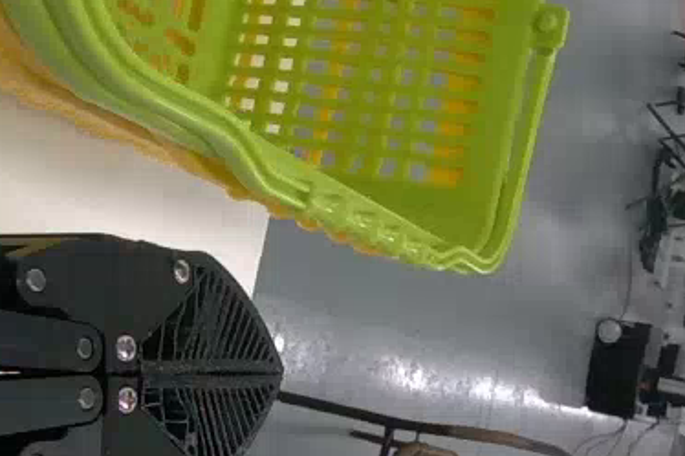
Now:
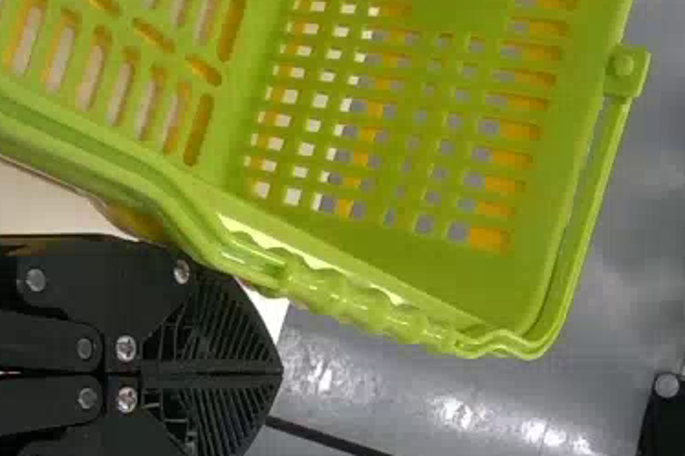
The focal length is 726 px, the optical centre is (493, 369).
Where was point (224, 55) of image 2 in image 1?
[194, 27]
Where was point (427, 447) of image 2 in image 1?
[383, 404]
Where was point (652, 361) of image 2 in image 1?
[595, 309]
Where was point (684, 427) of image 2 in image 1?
[628, 370]
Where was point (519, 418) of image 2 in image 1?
[468, 371]
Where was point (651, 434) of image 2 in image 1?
[597, 380]
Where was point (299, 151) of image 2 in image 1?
[270, 109]
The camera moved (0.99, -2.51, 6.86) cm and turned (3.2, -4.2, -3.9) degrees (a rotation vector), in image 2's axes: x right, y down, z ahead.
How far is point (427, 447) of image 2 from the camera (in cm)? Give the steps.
Match in image 1: (383, 404)
Lens distortion: small
Without the rotation = (383, 404) rotated by (-3.2, 4.2, 3.9) degrees = (433, 439)
Shift in y = 439 − 447 = -8 px, too small to triangulate
Depth ≈ 211.4 cm
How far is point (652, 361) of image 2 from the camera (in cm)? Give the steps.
Match in image 1: (595, 309)
Lens distortion: small
Without the rotation = (595, 309) rotated by (-3.2, 4.2, 3.9) degrees = (652, 358)
Shift in y = 358 − 361 = -3 px, too small to triangulate
Depth ≈ 418.1 cm
